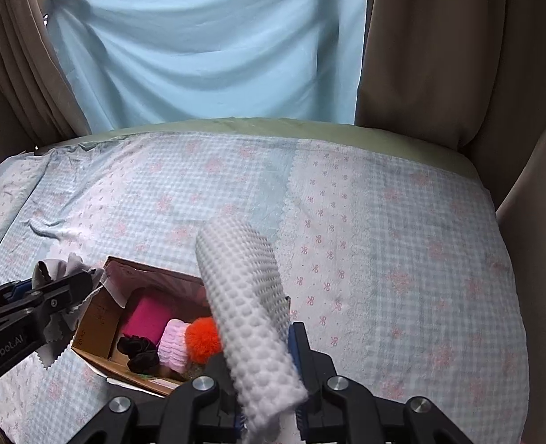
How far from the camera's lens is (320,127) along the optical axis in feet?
2.367

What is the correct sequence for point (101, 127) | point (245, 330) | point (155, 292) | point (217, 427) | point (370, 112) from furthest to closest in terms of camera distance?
point (101, 127) → point (370, 112) → point (155, 292) → point (245, 330) → point (217, 427)

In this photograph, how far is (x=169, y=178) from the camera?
64.2cm

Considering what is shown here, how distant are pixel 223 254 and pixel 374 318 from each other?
36.6cm

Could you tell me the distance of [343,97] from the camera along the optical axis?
0.862m

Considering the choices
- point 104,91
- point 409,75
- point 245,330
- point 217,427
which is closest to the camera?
point 217,427

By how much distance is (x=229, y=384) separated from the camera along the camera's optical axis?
0.249ft

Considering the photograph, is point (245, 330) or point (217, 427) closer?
point (217, 427)

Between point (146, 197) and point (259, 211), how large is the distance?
288 millimetres

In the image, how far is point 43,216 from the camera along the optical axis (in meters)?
0.631

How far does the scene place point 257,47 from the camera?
31.18 inches

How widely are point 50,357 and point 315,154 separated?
630 millimetres

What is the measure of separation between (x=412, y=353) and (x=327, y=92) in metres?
0.849

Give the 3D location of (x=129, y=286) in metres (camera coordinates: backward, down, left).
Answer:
(-0.436, 0.110, 0.260)

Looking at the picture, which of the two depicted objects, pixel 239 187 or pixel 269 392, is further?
pixel 239 187

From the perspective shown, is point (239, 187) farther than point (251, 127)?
No

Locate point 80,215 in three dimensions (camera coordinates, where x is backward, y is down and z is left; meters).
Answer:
(-0.604, -0.036, 0.517)

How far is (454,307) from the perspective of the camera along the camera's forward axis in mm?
384

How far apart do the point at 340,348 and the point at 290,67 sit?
2.827 ft

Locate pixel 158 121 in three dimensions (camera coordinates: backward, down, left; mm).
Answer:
(-1079, -462, 495)

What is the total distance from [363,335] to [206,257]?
1.161ft

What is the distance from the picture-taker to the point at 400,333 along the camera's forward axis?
37.3cm

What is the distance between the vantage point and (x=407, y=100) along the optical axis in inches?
24.63
